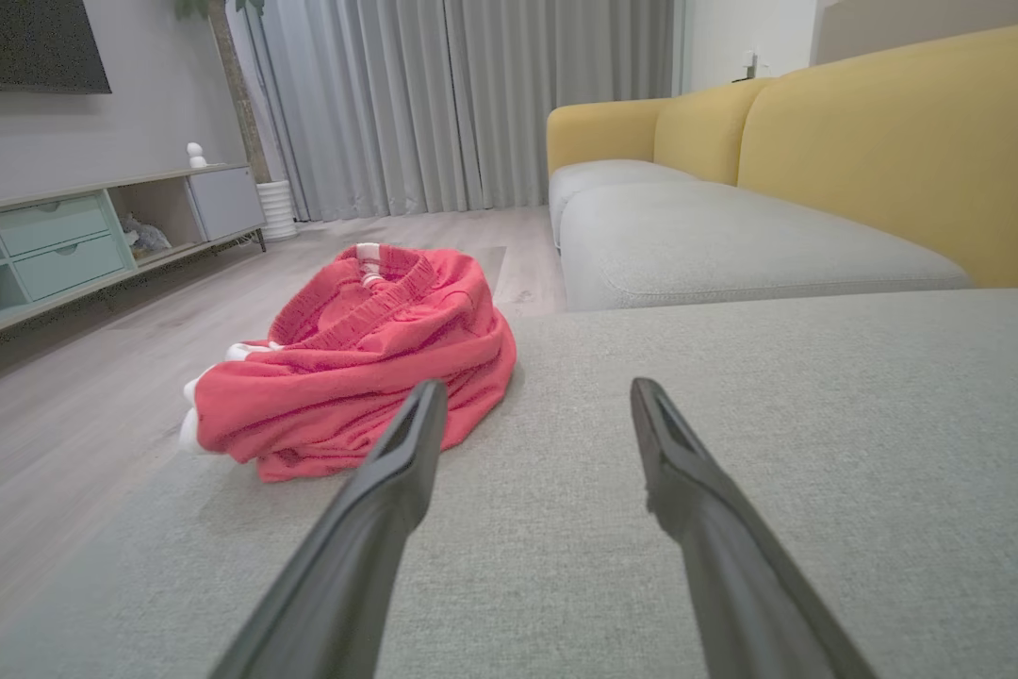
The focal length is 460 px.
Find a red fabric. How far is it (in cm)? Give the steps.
Location: (297, 406)
Edges: (194, 392), (507, 324)
Size in the image = sqrt((507 - 194)^2 + (392 - 324)^2) = 320 px
True size: about 19.0 cm
Depth = focal length * true size / size in the image = 460 * 19.0 / 320 = 27.3 cm
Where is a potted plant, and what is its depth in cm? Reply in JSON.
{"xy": [280, 224], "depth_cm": 300.7}
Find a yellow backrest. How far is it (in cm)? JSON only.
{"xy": [959, 140], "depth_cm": 71.0}
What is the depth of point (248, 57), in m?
3.21
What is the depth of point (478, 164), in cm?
357.9
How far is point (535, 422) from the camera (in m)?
0.29
